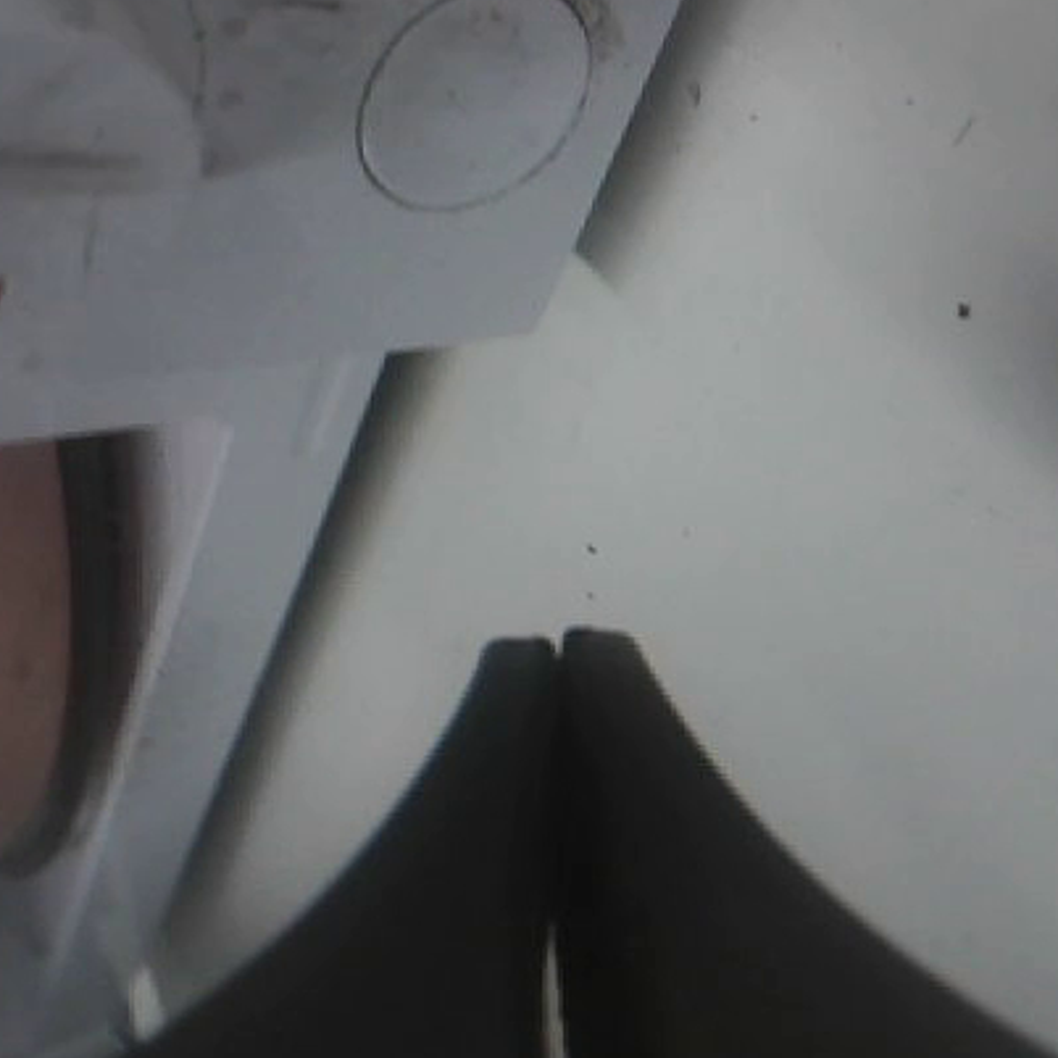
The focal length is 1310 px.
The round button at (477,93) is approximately 0.034 meters in width.
